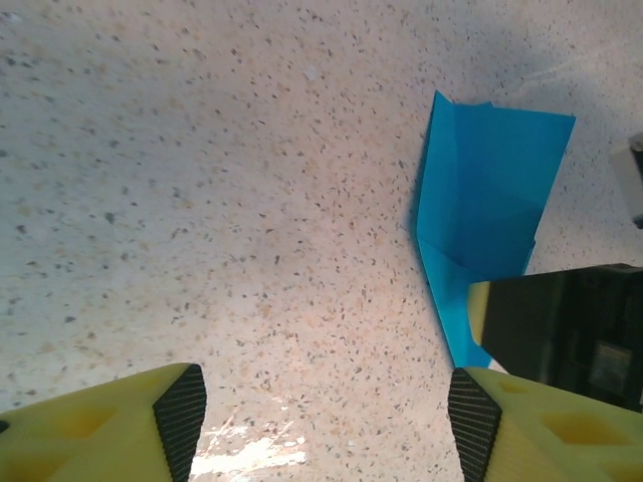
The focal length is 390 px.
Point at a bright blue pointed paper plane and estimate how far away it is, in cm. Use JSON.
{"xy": [494, 158], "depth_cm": 24.8}
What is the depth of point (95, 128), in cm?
14.8
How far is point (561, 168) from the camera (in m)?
0.329
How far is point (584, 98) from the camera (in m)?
0.354
